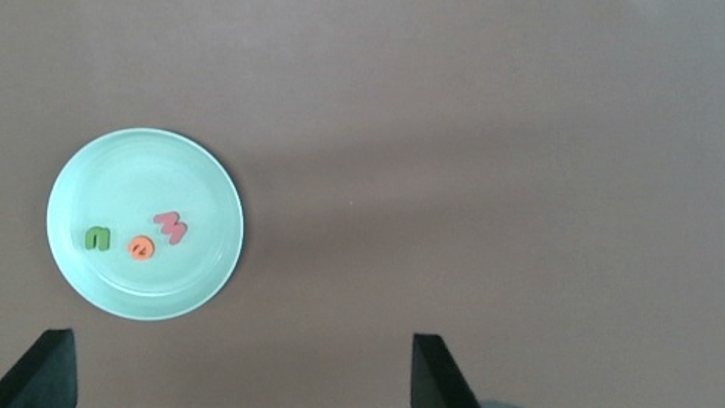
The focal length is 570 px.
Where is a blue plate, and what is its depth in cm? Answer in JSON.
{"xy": [143, 208], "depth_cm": 59.3}
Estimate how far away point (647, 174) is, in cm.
58.5
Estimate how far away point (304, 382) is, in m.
0.616
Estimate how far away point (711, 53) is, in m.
0.571
